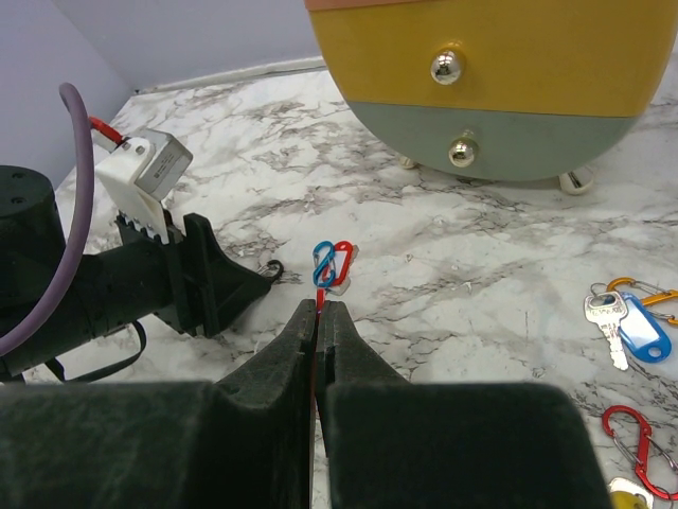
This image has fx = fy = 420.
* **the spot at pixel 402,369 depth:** 31.3 centimeters
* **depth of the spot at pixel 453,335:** 31.2 centimeters
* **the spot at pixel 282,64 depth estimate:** 64.1 centimeters
